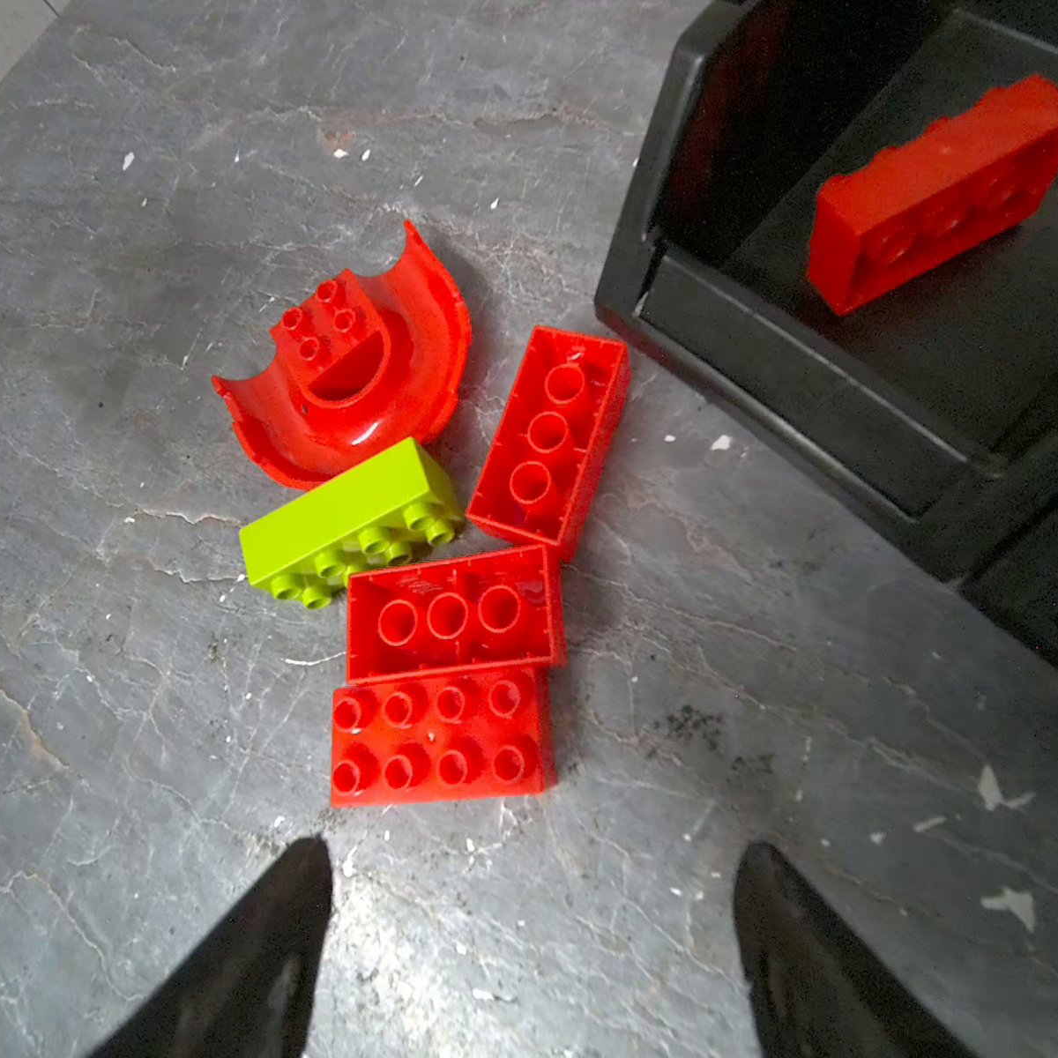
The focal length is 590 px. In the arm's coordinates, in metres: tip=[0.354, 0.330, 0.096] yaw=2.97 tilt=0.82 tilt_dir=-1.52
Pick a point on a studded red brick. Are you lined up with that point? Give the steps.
Studded red brick: at (443, 737)
Going straight down, the gripper lands at: (595, 812)
Error right in the image ≈ -0.040 m
Error up in the image ≈ 0.019 m
Image right, in the arm's axes = (cos(yaw), sin(yaw)) = (cos(2.97), sin(2.97)) = (-0.985, 0.171)
Image up, in the arm's axes = (-sin(yaw), cos(yaw)) = (-0.171, -0.985)
Move = error right × image right + error up × image up = -0.040 × (-0.985, 0.171) + 0.019 × (-0.171, -0.985) = (0.036, -0.026) m
Goal = tip + move = (0.354, 0.330) + (0.036, -0.026) = (0.390, 0.304) m
Length of the move = √(0.036² + (-0.026)²) = 0.044 m
Lined up (within 0.02 m)? 0.044 ≥ 0.02, so no
